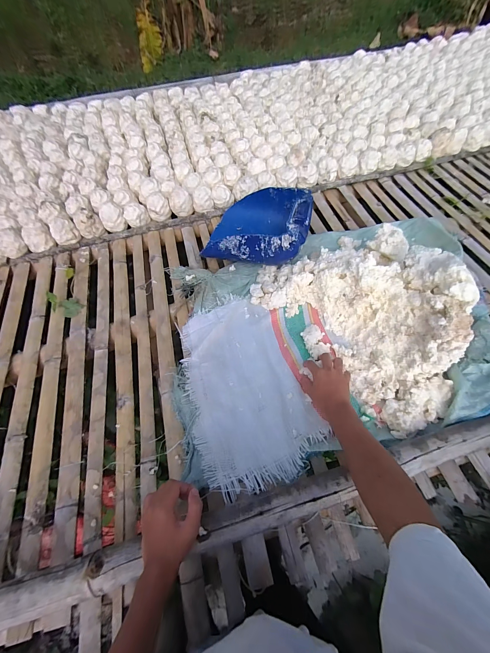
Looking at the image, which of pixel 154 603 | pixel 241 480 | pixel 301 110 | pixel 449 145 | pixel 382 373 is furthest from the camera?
pixel 301 110

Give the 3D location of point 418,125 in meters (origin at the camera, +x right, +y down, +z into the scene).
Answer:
(0.725, -0.840, 1.112)

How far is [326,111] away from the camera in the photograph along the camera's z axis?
121.5 cm

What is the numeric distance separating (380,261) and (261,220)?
421 millimetres

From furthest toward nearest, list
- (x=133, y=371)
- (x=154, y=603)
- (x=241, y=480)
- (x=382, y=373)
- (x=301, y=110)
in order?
(x=301, y=110), (x=133, y=371), (x=382, y=373), (x=241, y=480), (x=154, y=603)

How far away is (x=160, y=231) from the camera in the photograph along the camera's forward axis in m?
0.989

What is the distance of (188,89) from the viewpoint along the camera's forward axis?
135.0 cm

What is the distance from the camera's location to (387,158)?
1.060m

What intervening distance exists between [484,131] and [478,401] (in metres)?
1.171

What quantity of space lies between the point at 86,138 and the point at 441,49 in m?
1.890

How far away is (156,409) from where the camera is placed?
2.215ft

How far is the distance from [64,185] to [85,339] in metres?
0.652

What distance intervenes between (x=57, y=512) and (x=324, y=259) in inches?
33.58

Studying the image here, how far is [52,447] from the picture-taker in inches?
24.25

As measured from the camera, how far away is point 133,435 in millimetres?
633

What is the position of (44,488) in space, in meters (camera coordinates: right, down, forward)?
(-0.429, 0.346, 0.571)

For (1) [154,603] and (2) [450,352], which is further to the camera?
(2) [450,352]

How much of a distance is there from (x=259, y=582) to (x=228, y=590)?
0.188 ft

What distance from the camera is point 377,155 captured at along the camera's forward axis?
3.433ft

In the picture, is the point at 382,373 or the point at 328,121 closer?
the point at 382,373

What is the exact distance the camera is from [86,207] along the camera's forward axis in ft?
3.163

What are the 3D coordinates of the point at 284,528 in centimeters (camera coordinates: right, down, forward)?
(7.7, 39.3, 51.7)
